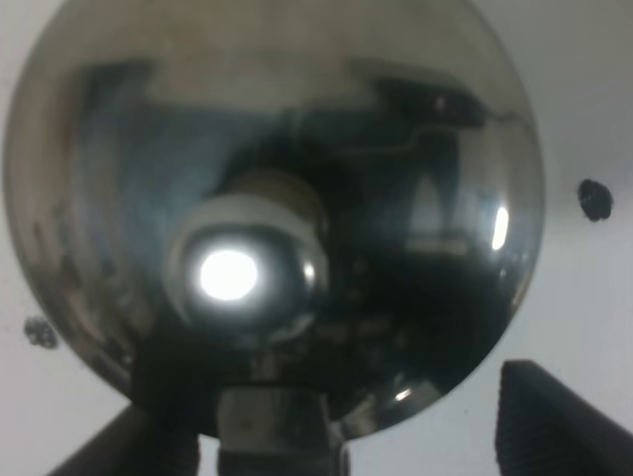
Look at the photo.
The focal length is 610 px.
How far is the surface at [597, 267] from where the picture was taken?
17.2 centimeters.
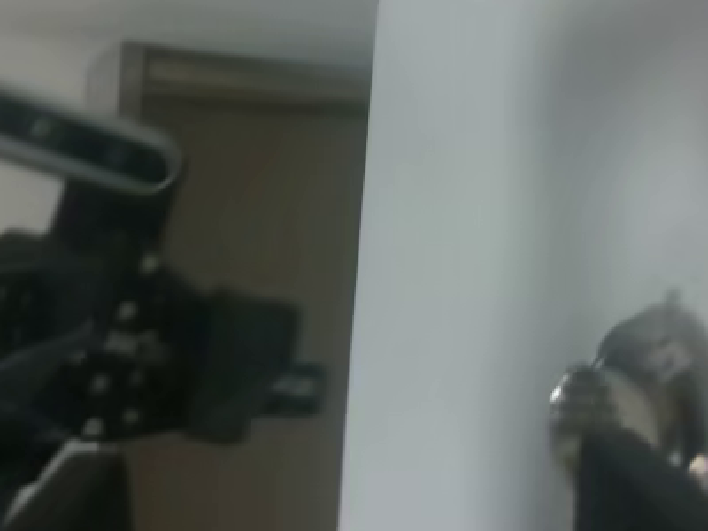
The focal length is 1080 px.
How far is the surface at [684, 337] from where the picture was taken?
47.9 centimeters.
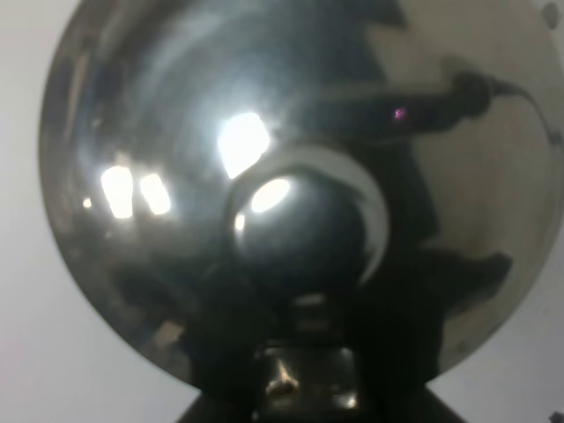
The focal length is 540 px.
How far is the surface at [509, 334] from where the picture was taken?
25.0 centimeters.
